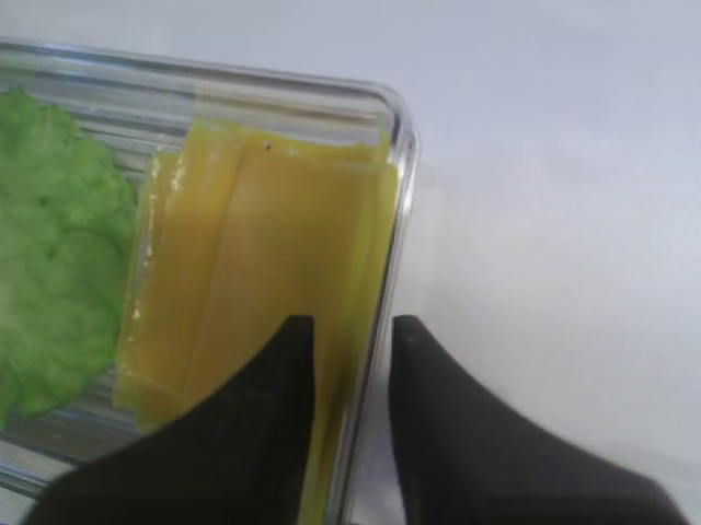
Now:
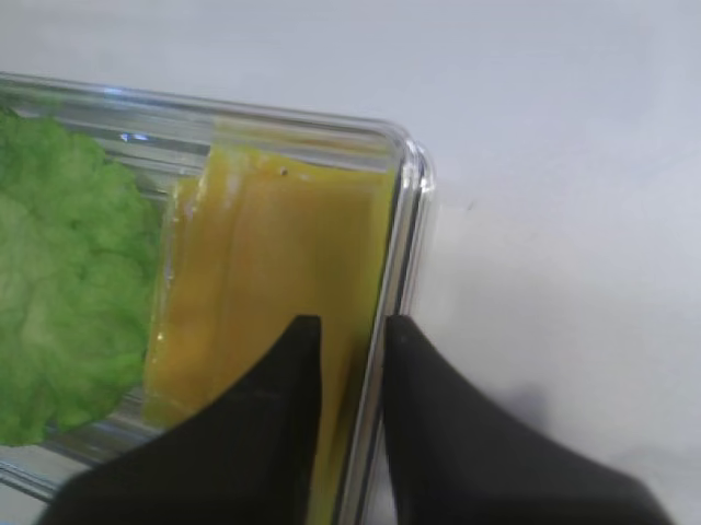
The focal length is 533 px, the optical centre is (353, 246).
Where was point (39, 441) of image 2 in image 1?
[1, 429]
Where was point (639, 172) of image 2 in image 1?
[608, 157]
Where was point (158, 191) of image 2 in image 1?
[134, 168]
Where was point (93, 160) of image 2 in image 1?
[66, 135]
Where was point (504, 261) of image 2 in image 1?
[481, 243]
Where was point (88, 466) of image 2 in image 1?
[51, 456]
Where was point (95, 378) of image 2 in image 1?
[62, 362]
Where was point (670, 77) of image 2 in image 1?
[638, 68]
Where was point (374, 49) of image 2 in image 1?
[356, 35]
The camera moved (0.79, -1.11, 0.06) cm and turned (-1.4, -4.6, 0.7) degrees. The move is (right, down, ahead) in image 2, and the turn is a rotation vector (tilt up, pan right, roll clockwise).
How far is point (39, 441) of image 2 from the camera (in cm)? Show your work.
In image 1: (1, 429)
Lens distortion: small
Corrected for the turn = (1, 429) rotated by (1.4, 4.6, -0.7) degrees = (64, 410)
Shift in y = 410 − 441 = -31 px
Pixels from centre = 410 − 246 = 164 px
Depth = (focal length × move down − pixels from centre × move ahead) ÷ shift = (533 × (-1.11) − 164 × 0.06) ÷ (-31) = (-591.63 − 9.84) ÷ (-31) = -601.47 ÷ (-31) = 19.4 cm
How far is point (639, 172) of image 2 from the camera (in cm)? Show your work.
In image 1: (608, 157)
Lens distortion: small
Corrected for the turn = (608, 157) rotated by (1.4, 4.6, -0.7) degrees = (663, 136)
Shift in y = 136 − 172 = -36 px
Pixels from centre = 136 − 246 = -110 px
Depth = (focal length × move down − pixels from centre × move ahead) ÷ shift = (533 × (-1.11) − (-110) × 0.06) ÷ (-36) = (-591.63 − (-6.6)) ÷ (-36) = -585.03 ÷ (-36) = 16.3 cm
